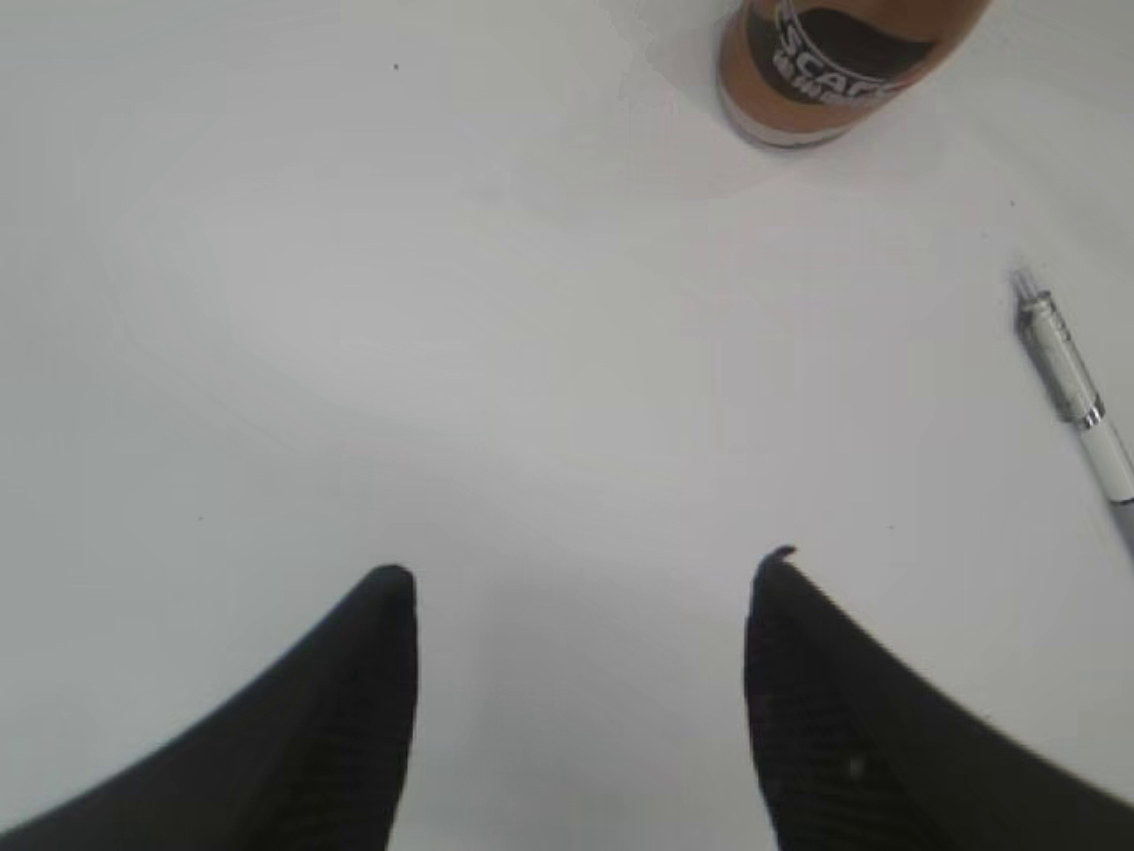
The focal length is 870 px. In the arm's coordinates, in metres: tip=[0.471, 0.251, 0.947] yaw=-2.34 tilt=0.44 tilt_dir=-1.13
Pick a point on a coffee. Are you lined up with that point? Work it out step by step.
Coffee: at (833, 70)
Spot straight below the gripper: (488, 508)
Gap right in the picture ≈ 0.092 m
Gap up in the picture ≈ 0.132 m
Picture right, in the arm's axes = (cos(yaw), sin(yaw)) = (cos(-2.34), sin(-2.34)) = (-0.696, -0.718)
Picture up, in the arm's axes = (-sin(yaw), cos(yaw)) = (0.718, -0.696)
Move = gap right · picture right + gap up · picture up = 0.092 · (-0.696, -0.718) + 0.132 · (0.718, -0.696) = (0.031, -0.158) m
Goal = tip + move = (0.471, 0.251) + (0.031, -0.158) = (0.502, 0.093) m
Distance to move = √(0.031² + (-0.158)²) = 0.161 m
Lined up (within 0.02 m)? 0.161 ≥ 0.02, so no
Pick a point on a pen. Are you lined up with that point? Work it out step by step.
Pen: at (1072, 382)
Spot straight below the gripper: (488, 508)
Gap right in the picture ≈ 0.214 m
Gap up in the picture ≈ 0.047 m
Picture right, in the arm's axes = (cos(yaw), sin(yaw)) = (cos(-2.34), sin(-2.34)) = (-0.696, -0.718)
Picture up, in the arm's axes = (-sin(yaw), cos(yaw)) = (0.718, -0.696)
Move = gap right · picture right + gap up · picture up = 0.214 · (-0.696, -0.718) + 0.047 · (0.718, -0.696) = (-0.115, -0.186) m
Goal = tip + move = (0.471, 0.251) + (-0.115, -0.186) = (0.356, 0.065) m
Distance to move = √((-0.115)² + (-0.186)²) = 0.219 m
Lined up (within 0.02 m)? 0.219 ≥ 0.02, so no
